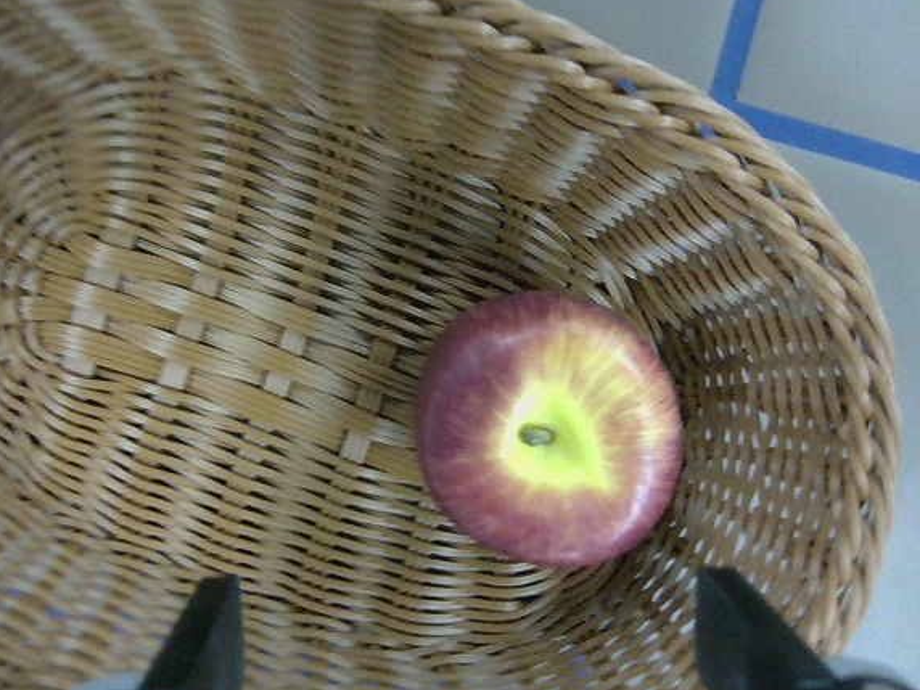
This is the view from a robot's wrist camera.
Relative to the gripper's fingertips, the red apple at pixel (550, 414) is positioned 3cm right, 3cm up and 4cm forward.
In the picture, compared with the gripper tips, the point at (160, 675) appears lower.
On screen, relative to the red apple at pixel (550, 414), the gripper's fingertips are lower.
